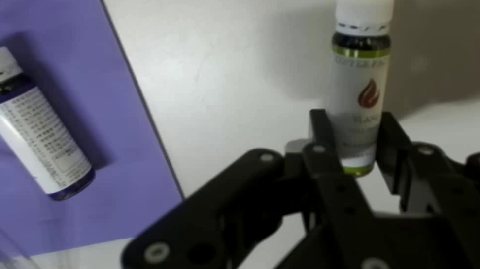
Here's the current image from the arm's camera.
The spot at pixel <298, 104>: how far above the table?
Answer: 0.000 m
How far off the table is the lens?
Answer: 0.169 m
